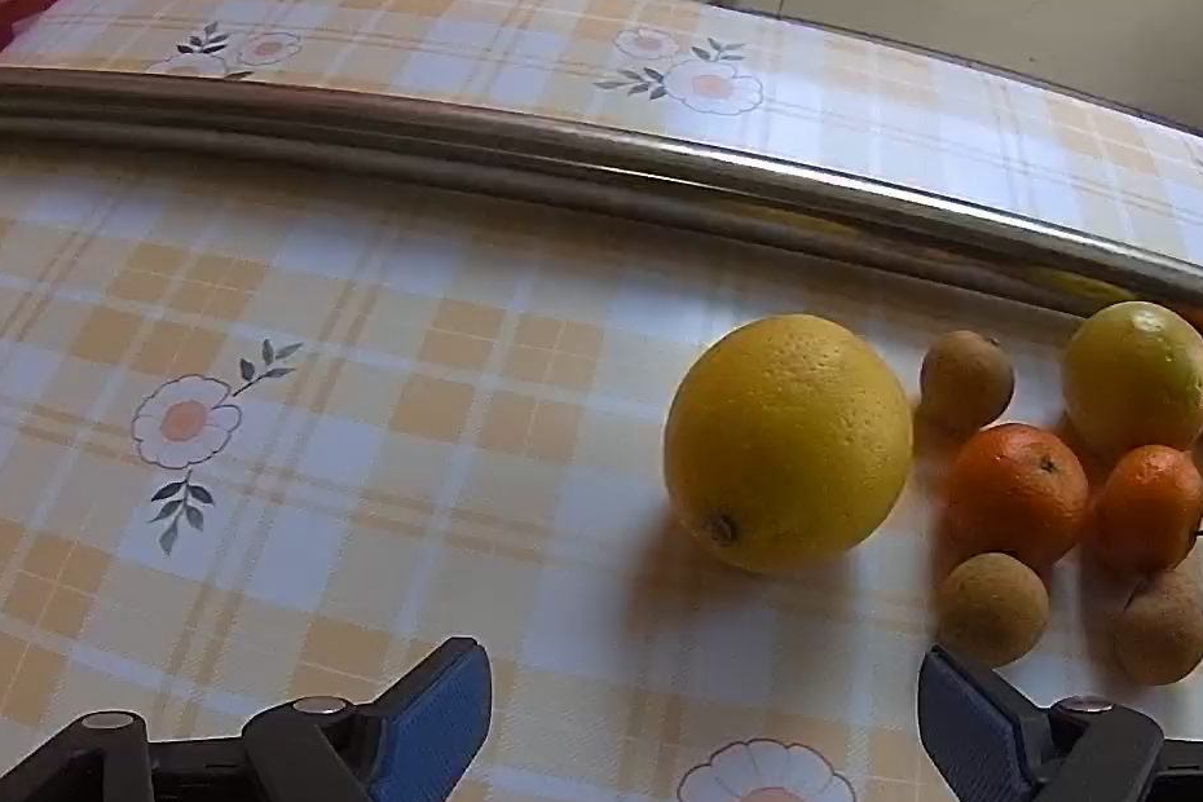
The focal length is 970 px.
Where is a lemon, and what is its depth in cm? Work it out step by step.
Pixel: (788, 433)
Edge pixels: (787, 314), (787, 568)
Span in the image = 568 - 314 = 254 px
Actual span ~ 5.5 cm
Depth = focal length * actual span / span in the image = 970 * 5.5 / 254 = 21.0 cm
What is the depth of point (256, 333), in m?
0.25
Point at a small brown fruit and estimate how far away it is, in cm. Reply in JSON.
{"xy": [990, 603], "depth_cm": 21.3}
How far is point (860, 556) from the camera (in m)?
0.24
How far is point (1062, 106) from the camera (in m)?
0.41
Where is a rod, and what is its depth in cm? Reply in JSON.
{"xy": [393, 136], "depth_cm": 28.4}
